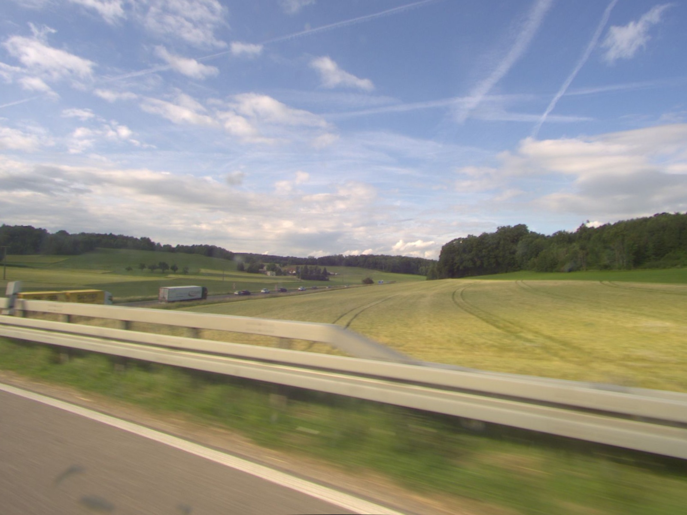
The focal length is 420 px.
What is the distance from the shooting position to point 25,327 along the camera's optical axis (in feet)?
20.7

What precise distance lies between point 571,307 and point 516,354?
32.3m

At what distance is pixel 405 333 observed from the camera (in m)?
34.1

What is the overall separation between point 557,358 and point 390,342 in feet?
35.0

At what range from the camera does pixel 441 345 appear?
28076mm

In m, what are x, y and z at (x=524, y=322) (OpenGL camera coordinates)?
(16.30, -5.59, -38.13)

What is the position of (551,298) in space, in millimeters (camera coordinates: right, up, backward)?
(32504, -6223, -66270)

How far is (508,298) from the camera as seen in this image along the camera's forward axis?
7120 cm

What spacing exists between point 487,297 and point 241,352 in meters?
61.5

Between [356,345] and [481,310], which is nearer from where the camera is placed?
[356,345]

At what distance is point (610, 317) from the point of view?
3975 cm

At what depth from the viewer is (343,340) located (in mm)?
31979

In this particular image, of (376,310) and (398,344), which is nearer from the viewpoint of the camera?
(398,344)

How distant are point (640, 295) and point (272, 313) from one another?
5397cm

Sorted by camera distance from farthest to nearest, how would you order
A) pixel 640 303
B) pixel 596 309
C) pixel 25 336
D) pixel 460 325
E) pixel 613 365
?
pixel 640 303 → pixel 596 309 → pixel 460 325 → pixel 613 365 → pixel 25 336

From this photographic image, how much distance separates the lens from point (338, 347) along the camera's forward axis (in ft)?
95.4

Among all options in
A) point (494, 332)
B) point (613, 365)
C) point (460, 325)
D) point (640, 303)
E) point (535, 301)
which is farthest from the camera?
point (535, 301)

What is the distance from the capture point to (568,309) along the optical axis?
49530 mm

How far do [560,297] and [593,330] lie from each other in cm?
3883

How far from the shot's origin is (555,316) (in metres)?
42.4

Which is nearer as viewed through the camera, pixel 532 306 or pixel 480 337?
pixel 480 337

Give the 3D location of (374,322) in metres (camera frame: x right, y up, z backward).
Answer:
(3.14, -6.42, -43.10)

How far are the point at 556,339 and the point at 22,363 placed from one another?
29.5 metres
